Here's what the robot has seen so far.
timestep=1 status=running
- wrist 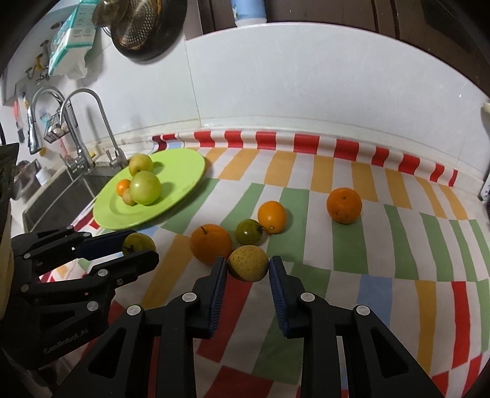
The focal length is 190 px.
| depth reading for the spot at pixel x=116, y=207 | 10.5in |
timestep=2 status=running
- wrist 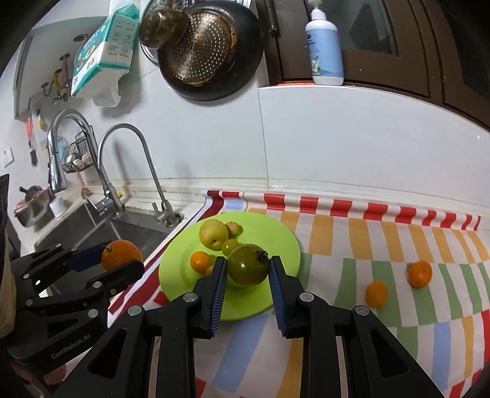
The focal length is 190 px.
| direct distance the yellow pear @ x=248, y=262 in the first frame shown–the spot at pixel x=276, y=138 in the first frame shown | 10.7in |
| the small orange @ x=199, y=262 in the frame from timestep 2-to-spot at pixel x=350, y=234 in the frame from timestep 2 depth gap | 1.7in |
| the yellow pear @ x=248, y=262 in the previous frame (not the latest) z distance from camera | 4.4in |
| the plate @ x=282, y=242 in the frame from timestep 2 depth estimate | 11.5in |
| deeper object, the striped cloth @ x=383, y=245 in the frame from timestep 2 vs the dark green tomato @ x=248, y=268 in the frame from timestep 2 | the striped cloth |
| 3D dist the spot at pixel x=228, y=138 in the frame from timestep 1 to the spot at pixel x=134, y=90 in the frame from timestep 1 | 12.1in |
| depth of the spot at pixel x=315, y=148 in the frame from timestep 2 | 12.5in |
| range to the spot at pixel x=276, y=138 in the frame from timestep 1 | 12.7in |
